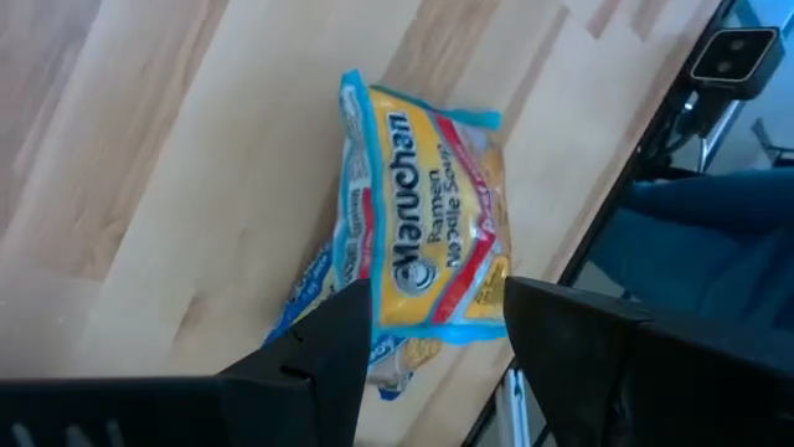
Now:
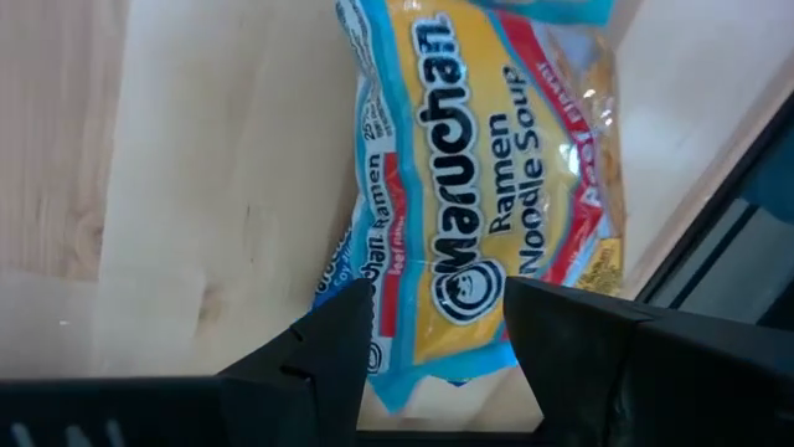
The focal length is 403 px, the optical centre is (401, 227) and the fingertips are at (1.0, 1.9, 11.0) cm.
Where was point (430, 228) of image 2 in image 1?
[390, 237]
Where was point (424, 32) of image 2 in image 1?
[393, 119]
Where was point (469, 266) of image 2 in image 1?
[414, 261]
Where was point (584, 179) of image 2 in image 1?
[484, 214]
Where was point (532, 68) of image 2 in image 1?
[453, 147]
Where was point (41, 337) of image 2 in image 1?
[37, 332]
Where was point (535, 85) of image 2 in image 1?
[455, 156]
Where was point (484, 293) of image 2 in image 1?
[424, 277]
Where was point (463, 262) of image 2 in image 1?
[410, 260]
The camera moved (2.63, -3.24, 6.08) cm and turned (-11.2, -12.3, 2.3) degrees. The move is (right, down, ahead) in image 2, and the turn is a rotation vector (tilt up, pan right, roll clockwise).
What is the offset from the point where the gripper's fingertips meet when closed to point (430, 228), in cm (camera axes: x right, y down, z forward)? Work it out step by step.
In image 1: (390, 237)
Lens distortion: small
With the camera's turn undone = (390, 237) rotated by (11.2, 12.3, -2.3) degrees = (477, 155)
Disparity in y = 155 − 228 = -73 px
Pixels from centre = 155 − 227 = -72 px
Depth = (focal length × move down − pixels from centre × move ahead) / disparity = (403 × (-3.24) − (-72) × 6.08) / (-73) = (-1305.72 − (-437.76)) / (-73) = -867.96 / (-73) = 11.9 cm
Right of the camera = (x − centre x) × depth / focal length = (430 − 401) × 11.9 / 403 = 0.9 cm
Down from the camera = (y − centre y) × depth / focal length = (228 − 227) × 11.9 / 403 = 0.0 cm
Offset = (right, down, depth) − fingertips = (0.9, 0.0, 11.9) − (1.0, 1.9, 11.0) = (-0.1, -1.9, 0.9) cm
Would closing now pinch that exact spot? no
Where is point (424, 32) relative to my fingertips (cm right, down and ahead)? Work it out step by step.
In image 1: (393, 119)
Lens distortion: small
With the camera's turn undone = (393, 119) rotated by (11.2, 12.3, -2.3) degrees = (477, 24)
Disparity in x = 477 − 424 = 53 px
Pixels from centre = 477 − 401 = 76 px
Depth = (focal length × move right − pixels from centre × move ahead) / disparity = (403 × 2.63 − 76 × 6.08) / 53 = (1059.89 − 462.08) / 53 = 597.81 / 53 = 11.3 cm
Right of the camera = (x − centre x) × depth / focal length = (424 − 401) × 11.3 / 403 = 0.6 cm
Down from the camera = (y − centre y) × depth / focal length = (32 − 227) × 11.3 / 403 = -5.5 cm
Offset = (right, down, depth) − fingertips = (0.6, -5.5, 11.3) − (1.0, 1.9, 11.0) = (-0.4, -7.4, 0.3) cm
Would closing now pinch that exact spot? no
